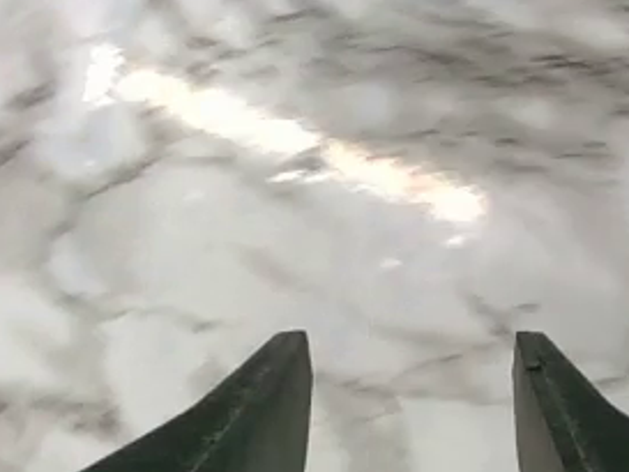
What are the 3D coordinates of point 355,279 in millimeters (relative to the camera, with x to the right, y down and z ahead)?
(11, 12, 241)

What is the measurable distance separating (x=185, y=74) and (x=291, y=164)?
0.037m

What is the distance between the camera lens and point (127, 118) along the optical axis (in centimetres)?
25.4

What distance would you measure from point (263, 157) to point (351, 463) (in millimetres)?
90

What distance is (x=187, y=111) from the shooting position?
24.6cm

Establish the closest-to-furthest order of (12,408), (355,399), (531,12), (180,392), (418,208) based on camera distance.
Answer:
(531,12) → (418,208) → (355,399) → (180,392) → (12,408)

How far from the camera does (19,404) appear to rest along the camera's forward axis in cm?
29.8

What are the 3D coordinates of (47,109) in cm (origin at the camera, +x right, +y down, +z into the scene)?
(-7.3, -3.5, 26.3)

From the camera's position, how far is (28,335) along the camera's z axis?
28.9 cm

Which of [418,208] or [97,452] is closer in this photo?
[418,208]

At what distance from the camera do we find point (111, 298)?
27.3 centimetres

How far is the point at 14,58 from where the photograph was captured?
26.2 cm

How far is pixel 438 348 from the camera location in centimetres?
23.7

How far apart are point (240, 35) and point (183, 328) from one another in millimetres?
86

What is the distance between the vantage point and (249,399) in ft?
0.373

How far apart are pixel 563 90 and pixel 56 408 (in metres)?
0.184

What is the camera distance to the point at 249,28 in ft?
0.764

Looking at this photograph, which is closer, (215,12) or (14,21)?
(215,12)

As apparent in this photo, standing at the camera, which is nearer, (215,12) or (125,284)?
(215,12)

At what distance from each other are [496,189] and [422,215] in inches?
0.80

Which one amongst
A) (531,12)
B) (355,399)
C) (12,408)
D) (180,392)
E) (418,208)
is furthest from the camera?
(12,408)

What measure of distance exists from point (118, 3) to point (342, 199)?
3.07 inches

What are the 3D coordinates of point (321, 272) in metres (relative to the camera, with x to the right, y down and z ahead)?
(0.002, 0.010, 0.244)
